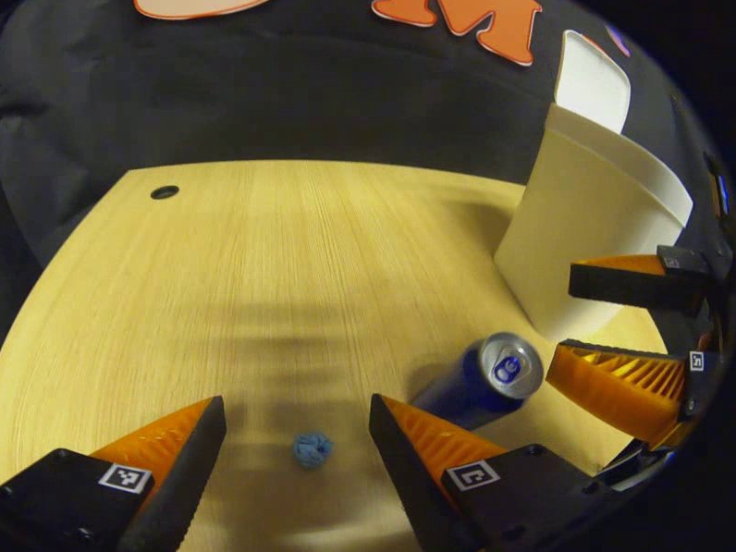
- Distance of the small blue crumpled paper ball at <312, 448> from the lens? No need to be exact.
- 6 inches
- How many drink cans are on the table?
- There is one drink can on the table.
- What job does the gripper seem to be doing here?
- Clearing trash from a table
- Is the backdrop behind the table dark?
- Yes, the backdrop behind the table is dark.
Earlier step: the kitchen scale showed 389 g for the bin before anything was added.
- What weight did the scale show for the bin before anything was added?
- The scale showed 389 g.
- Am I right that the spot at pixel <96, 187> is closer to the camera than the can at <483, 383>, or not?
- nope
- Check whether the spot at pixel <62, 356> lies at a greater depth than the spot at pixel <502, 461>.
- yep
